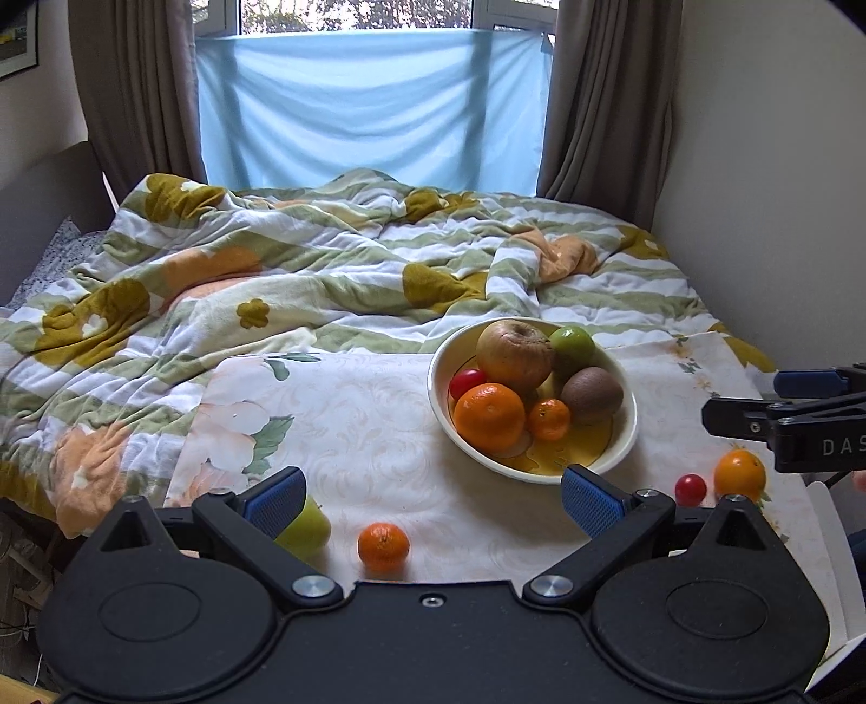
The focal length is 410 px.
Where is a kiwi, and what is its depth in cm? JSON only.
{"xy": [593, 401], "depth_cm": 33.4}
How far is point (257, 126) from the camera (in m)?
1.18
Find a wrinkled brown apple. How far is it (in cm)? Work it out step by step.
Location: (514, 355)
Edge pixels: (478, 336), (550, 374)
Apparent size = sqrt((550 - 478)^2 + (374 - 336)^2) = 81 px
Actual size ≈ 7.1 cm
Distance = focal length * actual size / apparent size = 410 * 7.1 / 81 = 35.9 cm
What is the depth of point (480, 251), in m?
0.91
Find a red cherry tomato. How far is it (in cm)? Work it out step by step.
Location: (467, 382)
Edge pixels: (449, 391), (481, 371)
Apparent size = sqrt((481 - 449)^2 + (391 - 371)^2) = 38 px
Actual size ≈ 3.4 cm
Distance = focal length * actual size / apparent size = 410 * 3.4 / 38 = 36.7 cm
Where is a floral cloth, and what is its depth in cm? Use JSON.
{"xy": [352, 423], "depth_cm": 35.3}
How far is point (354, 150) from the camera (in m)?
1.30
